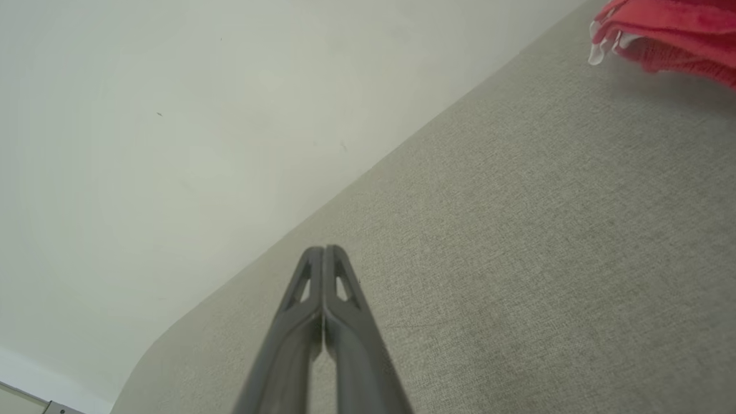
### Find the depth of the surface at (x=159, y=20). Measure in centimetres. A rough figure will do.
~50 cm.

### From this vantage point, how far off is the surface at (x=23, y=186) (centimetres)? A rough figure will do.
~60 cm.

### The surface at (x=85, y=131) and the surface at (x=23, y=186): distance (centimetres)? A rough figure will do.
~20 cm.

